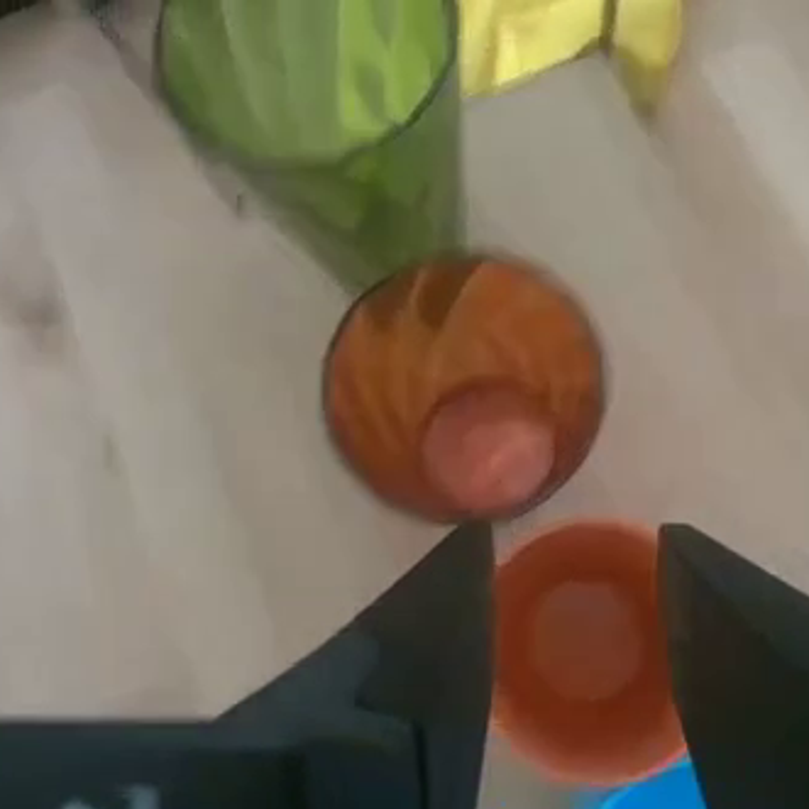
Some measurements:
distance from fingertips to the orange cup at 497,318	20.2 cm
